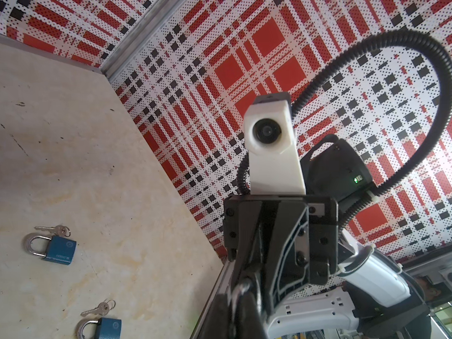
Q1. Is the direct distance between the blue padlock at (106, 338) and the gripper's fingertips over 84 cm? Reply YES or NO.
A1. NO.

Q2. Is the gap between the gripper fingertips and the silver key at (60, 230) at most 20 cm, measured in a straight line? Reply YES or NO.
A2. NO.

